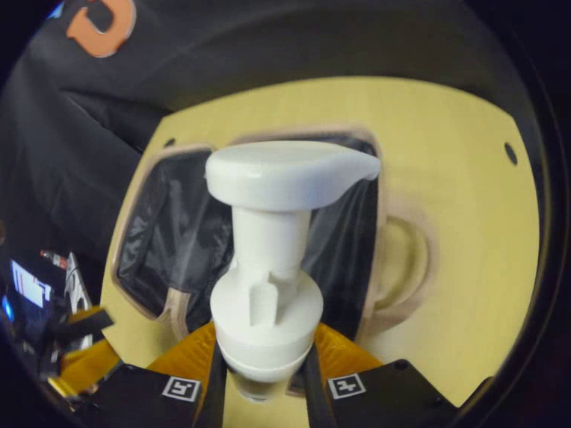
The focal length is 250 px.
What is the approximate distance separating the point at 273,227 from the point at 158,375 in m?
0.084

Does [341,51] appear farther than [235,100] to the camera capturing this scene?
No

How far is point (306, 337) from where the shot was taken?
0.086 metres

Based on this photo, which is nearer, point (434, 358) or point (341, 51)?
point (434, 358)

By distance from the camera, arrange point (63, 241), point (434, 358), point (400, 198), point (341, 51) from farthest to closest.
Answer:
point (63, 241) > point (341, 51) > point (400, 198) > point (434, 358)

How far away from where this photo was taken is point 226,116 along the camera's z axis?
22.99 inches

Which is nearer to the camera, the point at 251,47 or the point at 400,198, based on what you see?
the point at 400,198

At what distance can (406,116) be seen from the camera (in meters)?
0.386

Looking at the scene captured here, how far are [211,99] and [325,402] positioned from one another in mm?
791

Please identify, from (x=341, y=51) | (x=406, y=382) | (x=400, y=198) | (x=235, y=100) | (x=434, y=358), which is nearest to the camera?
(x=406, y=382)

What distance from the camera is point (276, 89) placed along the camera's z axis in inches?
21.39

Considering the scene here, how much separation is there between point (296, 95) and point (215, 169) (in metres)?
0.537

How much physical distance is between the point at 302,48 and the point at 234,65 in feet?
0.588

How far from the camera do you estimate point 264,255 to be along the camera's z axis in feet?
0.239

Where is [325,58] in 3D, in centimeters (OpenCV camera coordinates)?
(10.7, -41.3, 46.4)

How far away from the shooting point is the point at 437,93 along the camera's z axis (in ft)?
1.238

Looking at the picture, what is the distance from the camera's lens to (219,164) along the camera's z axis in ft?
0.209

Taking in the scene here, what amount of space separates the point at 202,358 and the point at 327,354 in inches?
2.39

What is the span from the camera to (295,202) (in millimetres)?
63

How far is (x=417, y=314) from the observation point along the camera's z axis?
0.890ft

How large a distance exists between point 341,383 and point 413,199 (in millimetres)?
329

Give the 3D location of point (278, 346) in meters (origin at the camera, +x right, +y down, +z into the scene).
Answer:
(-0.001, 0.057, 0.081)

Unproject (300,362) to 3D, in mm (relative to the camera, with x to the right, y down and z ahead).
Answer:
(9, 80, 97)
